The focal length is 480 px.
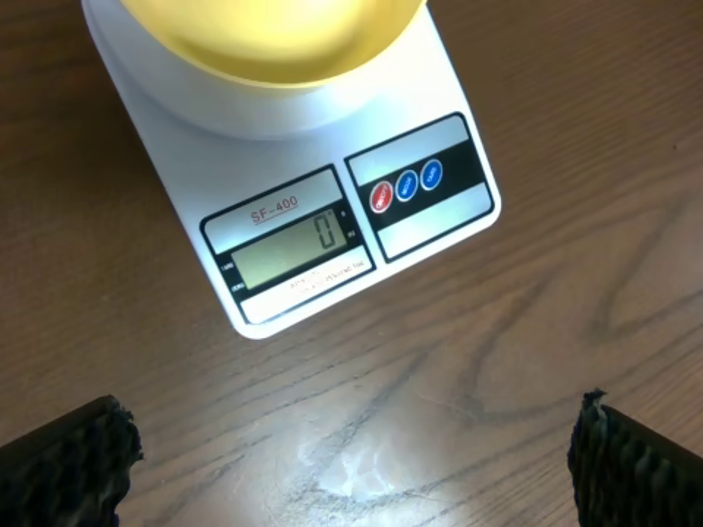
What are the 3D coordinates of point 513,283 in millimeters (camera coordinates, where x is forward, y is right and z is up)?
(269, 92, -11)

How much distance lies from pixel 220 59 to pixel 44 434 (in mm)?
158

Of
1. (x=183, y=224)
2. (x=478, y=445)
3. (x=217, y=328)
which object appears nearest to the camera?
(x=183, y=224)

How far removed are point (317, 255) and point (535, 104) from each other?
15.9 centimetres

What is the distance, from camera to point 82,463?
8.3 cm

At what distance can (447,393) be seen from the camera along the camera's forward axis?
25.8 cm

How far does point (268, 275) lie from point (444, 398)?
118mm

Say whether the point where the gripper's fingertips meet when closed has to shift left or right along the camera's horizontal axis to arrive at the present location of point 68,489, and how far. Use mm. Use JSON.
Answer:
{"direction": "left", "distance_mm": 49}

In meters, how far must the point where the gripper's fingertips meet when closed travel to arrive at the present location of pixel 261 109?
0.14

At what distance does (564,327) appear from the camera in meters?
0.28

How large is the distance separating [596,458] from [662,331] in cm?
24.9

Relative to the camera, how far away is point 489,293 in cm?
26.5

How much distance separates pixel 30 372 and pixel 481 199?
22.9 cm

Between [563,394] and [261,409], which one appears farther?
[563,394]

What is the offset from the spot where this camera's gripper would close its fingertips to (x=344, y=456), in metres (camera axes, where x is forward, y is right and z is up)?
(0.149, -0.004, -0.065)

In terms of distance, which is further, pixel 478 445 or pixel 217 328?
pixel 478 445

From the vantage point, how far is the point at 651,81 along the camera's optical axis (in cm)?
29.3

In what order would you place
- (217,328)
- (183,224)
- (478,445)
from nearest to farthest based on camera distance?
(183,224) → (217,328) → (478,445)

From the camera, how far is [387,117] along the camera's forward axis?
22.9 centimetres

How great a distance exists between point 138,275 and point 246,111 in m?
0.09

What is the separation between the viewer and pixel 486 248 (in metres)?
0.27

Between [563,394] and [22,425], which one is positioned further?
[563,394]

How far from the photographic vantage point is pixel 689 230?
0.30 metres

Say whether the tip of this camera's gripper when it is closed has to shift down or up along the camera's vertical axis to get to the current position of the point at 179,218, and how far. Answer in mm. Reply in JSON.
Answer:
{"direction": "up", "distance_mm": 53}

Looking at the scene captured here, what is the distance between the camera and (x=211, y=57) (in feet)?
0.60

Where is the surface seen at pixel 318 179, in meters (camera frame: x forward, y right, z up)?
(0.222, -0.015, 0.039)

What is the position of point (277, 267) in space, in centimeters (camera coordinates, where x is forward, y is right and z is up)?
(22.1, -3.4, -0.2)
